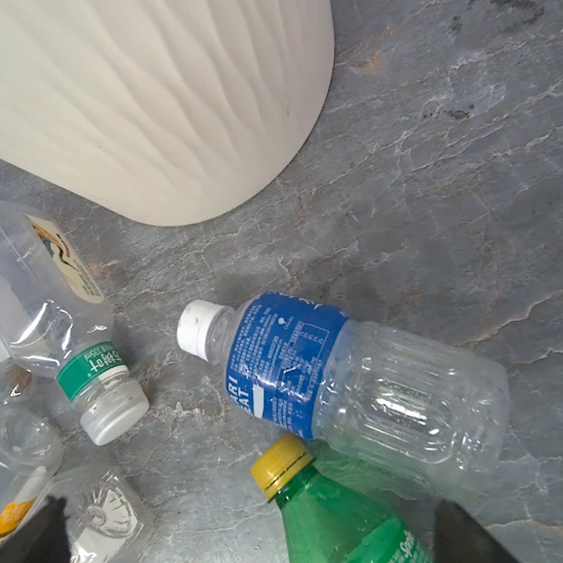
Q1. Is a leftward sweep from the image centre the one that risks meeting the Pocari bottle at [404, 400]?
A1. No

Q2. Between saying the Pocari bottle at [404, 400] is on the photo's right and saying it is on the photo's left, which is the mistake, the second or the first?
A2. The second

